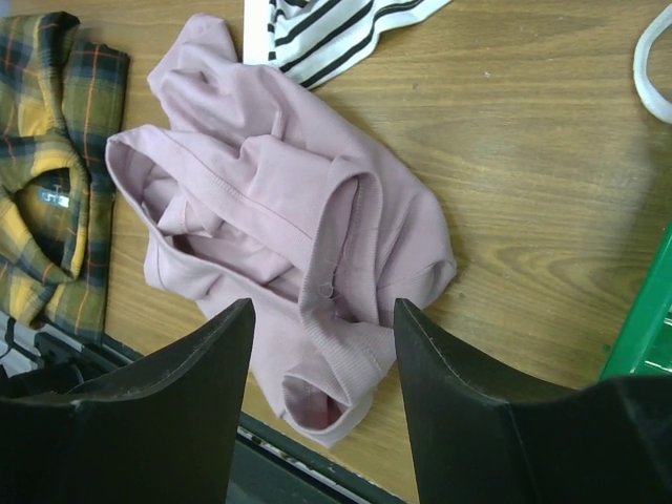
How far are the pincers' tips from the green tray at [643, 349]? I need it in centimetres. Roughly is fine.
14 cm
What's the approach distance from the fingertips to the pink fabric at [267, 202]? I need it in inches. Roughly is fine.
5 in
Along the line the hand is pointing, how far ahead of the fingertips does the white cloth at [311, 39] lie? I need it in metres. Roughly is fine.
0.21 m
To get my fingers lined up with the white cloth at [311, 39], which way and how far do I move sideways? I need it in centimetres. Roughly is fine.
1 cm to the left
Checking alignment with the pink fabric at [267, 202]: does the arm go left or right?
left
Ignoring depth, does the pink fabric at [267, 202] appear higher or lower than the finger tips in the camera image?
higher
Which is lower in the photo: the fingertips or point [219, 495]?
point [219, 495]
